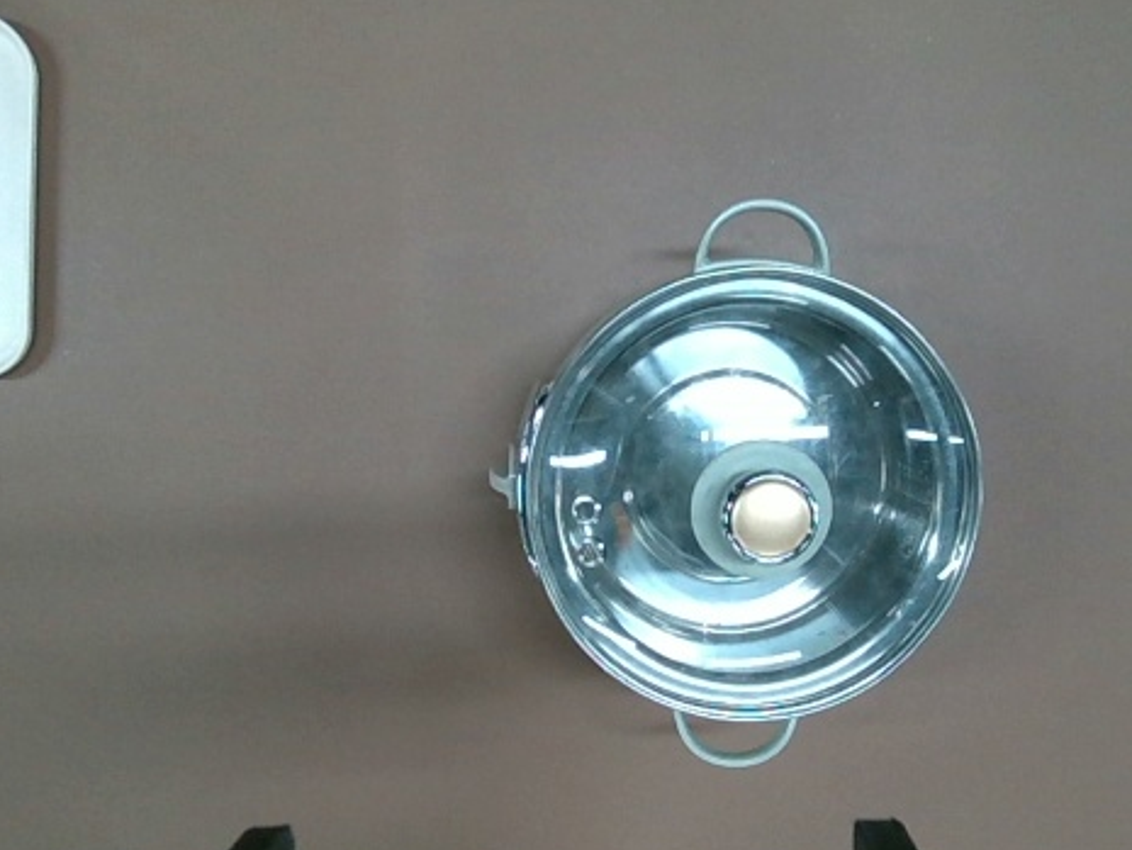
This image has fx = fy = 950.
Quick check: width of the pot?
Around 0.24 meters.
